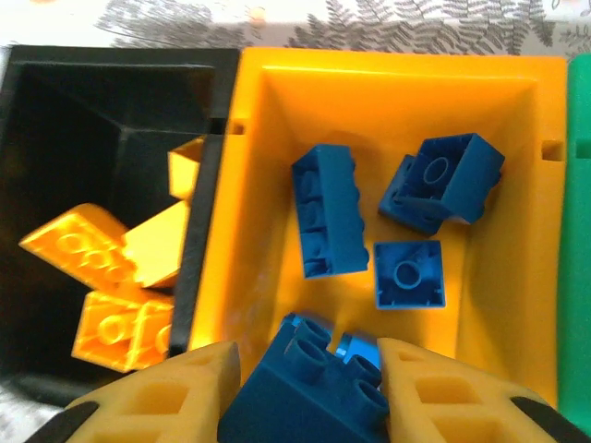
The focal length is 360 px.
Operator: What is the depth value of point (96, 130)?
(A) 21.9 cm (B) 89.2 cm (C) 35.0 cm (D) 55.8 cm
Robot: A
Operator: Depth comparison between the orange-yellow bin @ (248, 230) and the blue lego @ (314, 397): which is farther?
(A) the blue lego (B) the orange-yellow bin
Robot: B
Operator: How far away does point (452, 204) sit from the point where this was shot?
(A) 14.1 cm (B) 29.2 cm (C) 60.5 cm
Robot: A
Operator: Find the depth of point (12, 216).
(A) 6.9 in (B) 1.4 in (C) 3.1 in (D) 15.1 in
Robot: A
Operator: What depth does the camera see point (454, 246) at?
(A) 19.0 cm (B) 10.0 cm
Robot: A
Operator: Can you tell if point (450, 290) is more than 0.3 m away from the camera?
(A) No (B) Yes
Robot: A
